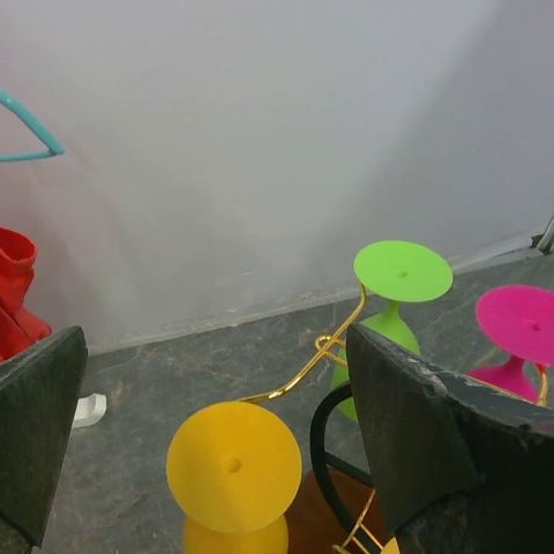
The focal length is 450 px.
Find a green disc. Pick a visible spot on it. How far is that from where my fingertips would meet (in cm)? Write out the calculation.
Where the fingertips would meet: at (213, 334), depth: about 14.9 cm
Green disc: at (404, 271), depth: about 36.8 cm
Forward = object depth - fingertip depth = 36.8 - 14.9 = 21.9 cm
Right of the fingertips: about 15.3 cm
Down from the fingertips: about -2.3 cm
Distance = sqrt(forward^2 + right^2 + down^2) = sqrt(21.9^2 + 15.3^2 + (-2.3)^2) = 26.8 cm
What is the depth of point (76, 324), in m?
0.607
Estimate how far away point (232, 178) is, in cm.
52.7
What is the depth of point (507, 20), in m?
0.501
